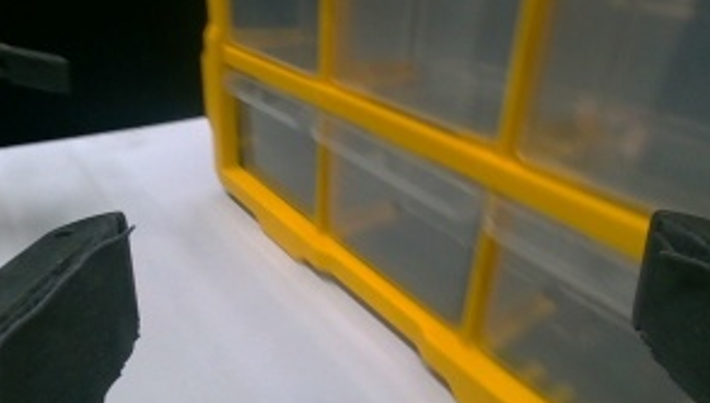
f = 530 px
Q: Estimate how far from the lens the spot at pixel (x=653, y=15) is. (in centimeters)
A: 15.1cm
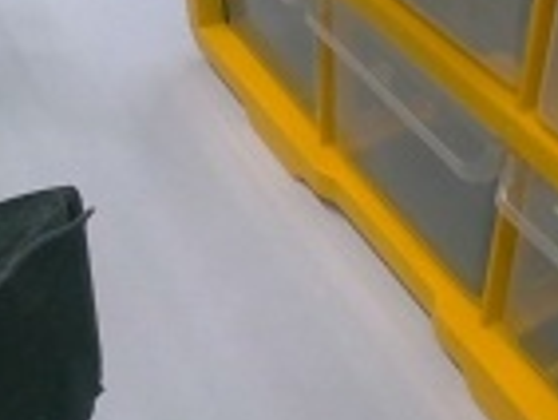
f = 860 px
Q: Estimate how far from the lens the spot at pixel (x=461, y=386) is. (in centimeters)
A: 31.6cm
